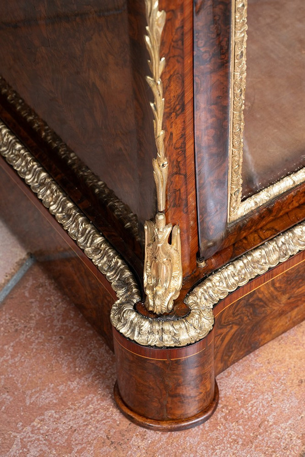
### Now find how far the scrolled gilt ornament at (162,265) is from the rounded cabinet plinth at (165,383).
12.9 cm

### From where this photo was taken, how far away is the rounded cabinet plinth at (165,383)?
102.4 cm

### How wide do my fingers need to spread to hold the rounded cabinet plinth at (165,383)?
10.0 cm

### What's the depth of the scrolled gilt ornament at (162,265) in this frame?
96.8 cm

